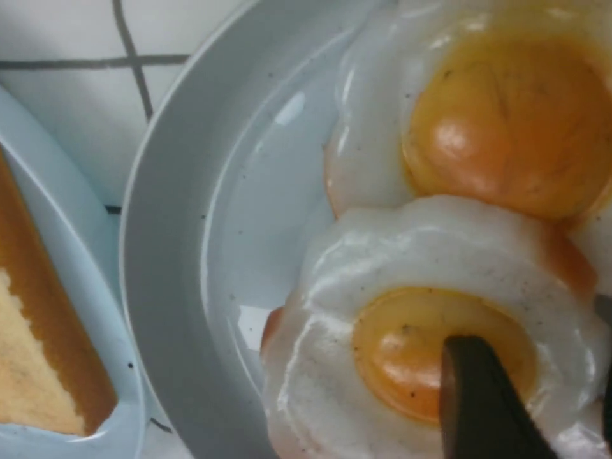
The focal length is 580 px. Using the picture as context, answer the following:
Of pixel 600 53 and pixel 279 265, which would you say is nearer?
pixel 600 53

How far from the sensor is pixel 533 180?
0.10m

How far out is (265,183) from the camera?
0.16 metres

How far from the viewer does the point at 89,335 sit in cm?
21.6

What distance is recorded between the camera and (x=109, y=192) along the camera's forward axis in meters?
0.18

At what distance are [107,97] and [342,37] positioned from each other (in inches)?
2.88

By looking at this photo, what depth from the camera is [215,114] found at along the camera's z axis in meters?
0.15

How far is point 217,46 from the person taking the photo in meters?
0.14

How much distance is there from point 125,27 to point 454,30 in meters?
0.09

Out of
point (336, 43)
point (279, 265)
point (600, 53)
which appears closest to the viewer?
point (600, 53)

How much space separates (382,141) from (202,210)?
67mm

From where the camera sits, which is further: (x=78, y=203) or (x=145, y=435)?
(x=145, y=435)

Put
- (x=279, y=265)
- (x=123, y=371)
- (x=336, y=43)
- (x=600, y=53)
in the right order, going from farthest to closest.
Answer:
(x=123, y=371)
(x=279, y=265)
(x=336, y=43)
(x=600, y=53)

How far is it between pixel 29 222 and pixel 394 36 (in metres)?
0.14

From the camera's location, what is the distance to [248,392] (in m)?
0.19

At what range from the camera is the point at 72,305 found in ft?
0.69

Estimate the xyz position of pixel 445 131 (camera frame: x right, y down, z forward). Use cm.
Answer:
(2.6, -1.8, 10.7)

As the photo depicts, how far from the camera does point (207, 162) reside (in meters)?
0.16

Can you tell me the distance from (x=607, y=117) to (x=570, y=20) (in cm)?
1.8

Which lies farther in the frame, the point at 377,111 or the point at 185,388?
the point at 185,388

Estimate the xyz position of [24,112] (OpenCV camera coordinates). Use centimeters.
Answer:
(-8.5, -3.5, 17.8)

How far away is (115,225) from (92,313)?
0.04 meters

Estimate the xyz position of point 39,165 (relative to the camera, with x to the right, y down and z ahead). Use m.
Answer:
(-0.080, -0.019, 0.176)
